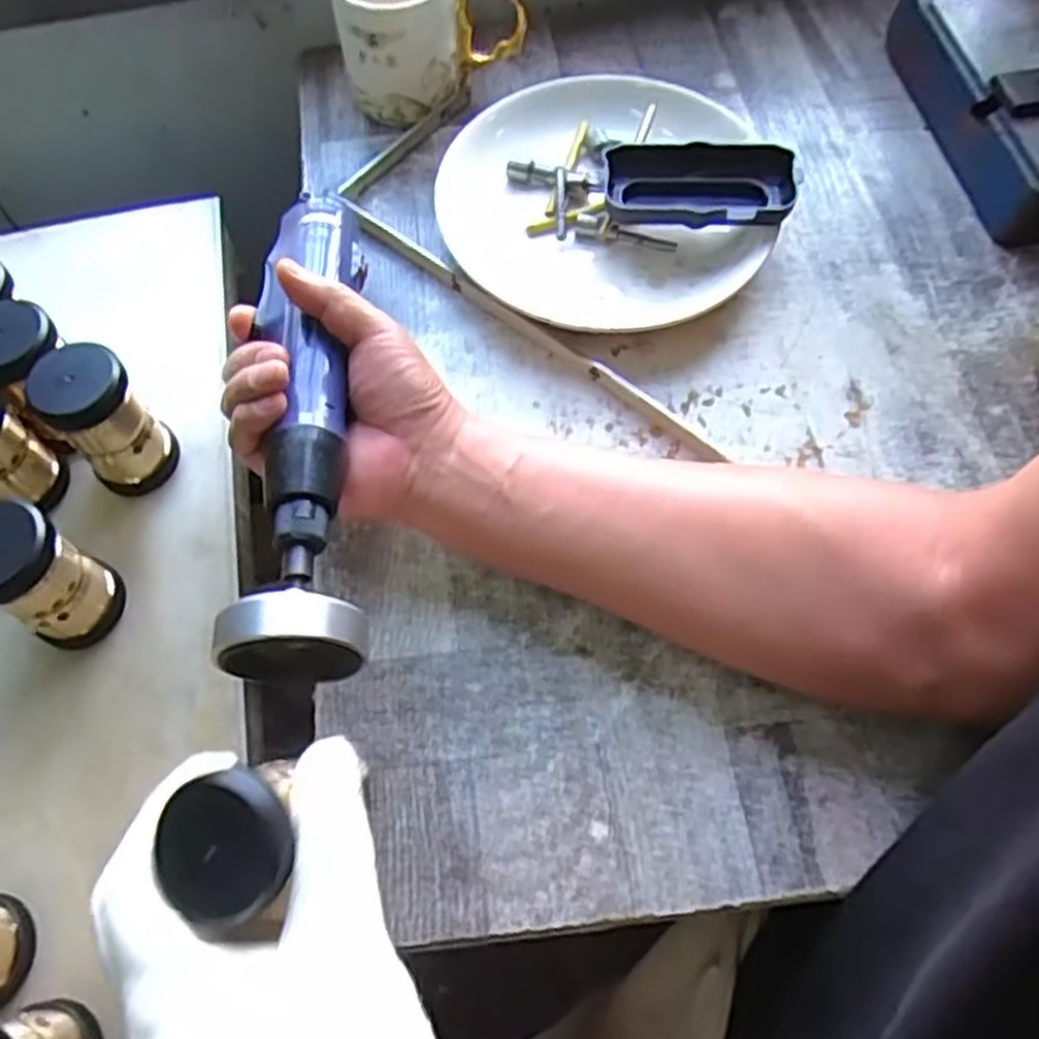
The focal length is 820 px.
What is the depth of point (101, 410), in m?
0.41
